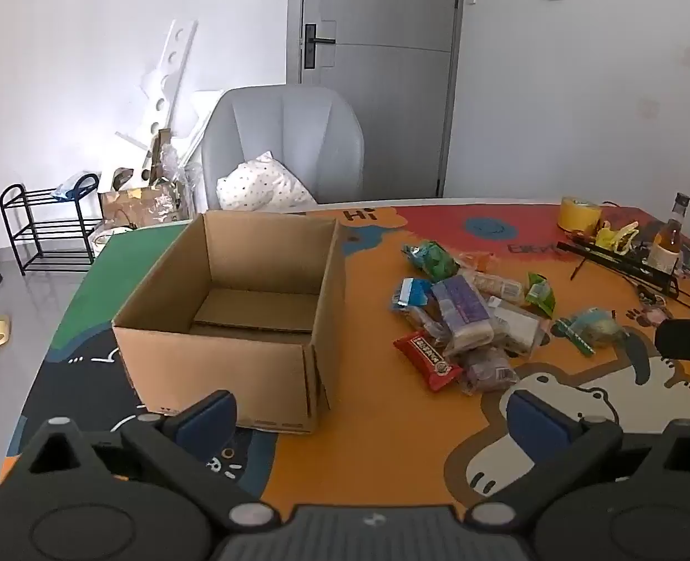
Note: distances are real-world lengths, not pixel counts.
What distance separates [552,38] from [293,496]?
156.5 cm

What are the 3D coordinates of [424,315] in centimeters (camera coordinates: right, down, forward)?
(8.2, 3.6, 42.3)

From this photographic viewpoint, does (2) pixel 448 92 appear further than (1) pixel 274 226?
Yes

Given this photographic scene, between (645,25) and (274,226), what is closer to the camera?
(274,226)

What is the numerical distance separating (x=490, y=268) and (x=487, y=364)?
22.1 centimetres

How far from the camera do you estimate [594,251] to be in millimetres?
603

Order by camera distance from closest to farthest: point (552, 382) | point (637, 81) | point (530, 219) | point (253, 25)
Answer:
point (552, 382) → point (530, 219) → point (637, 81) → point (253, 25)

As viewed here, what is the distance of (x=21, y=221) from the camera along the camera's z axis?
6.299ft

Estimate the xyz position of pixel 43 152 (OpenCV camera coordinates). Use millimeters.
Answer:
(-1694, -726, 1771)

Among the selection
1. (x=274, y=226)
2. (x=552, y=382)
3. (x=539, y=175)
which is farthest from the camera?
(x=539, y=175)

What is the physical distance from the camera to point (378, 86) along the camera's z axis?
1.972m

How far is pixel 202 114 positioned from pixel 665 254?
1900 mm

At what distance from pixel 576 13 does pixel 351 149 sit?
907 millimetres

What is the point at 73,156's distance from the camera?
1.829 m

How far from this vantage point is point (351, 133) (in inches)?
45.25

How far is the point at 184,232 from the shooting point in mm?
398

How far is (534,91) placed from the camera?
52.69 inches

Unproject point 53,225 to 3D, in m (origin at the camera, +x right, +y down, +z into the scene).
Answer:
(-1.722, -0.340, 1.975)

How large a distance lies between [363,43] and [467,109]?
62.6cm

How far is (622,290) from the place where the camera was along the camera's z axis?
0.511 m

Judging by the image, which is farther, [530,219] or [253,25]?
[253,25]

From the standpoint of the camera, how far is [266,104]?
3.809 ft

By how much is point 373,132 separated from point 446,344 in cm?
191.7
